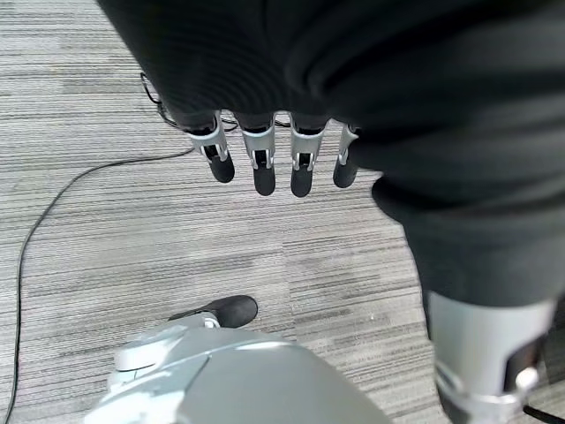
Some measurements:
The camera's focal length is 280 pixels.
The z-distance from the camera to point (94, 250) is 0.541 meters.
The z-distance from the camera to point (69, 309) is 0.511 meters.
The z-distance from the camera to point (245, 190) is 0.632 meters.
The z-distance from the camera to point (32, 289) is 0.502 meters.
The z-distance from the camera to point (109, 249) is 0.547 meters.
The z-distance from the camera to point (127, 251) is 0.554 meters.
